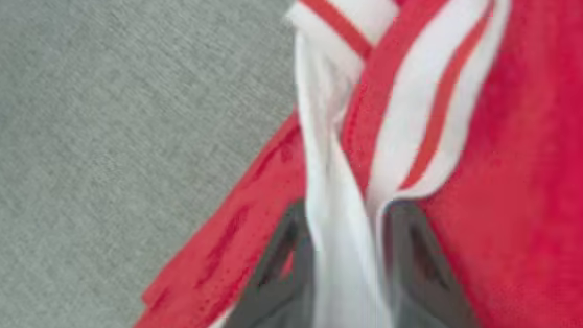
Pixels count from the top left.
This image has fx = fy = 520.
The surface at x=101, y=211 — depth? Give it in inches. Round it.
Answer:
about 7 inches
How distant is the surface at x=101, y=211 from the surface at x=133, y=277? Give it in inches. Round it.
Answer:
about 1 inch
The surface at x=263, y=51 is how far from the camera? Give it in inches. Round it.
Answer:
about 6 inches
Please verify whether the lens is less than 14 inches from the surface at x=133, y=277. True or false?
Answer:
true
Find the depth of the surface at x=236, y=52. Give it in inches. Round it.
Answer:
about 6 inches
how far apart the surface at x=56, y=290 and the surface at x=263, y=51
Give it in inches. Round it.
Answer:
about 4 inches
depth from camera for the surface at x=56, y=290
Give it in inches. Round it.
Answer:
about 7 inches
